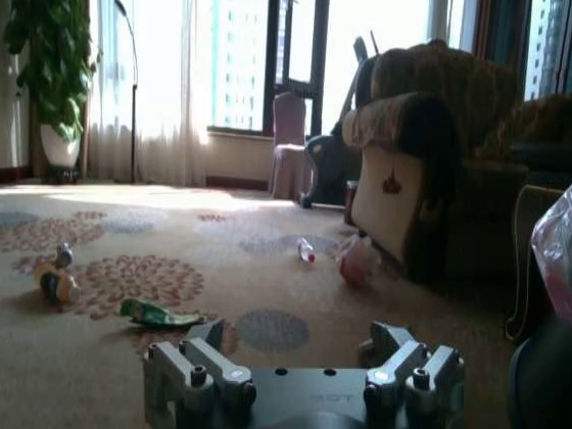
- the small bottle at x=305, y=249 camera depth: 1.71 m.
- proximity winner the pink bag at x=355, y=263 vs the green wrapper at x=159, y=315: The green wrapper.
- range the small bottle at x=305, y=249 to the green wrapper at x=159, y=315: 0.86 m.
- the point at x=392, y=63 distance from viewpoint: 2.02 m.
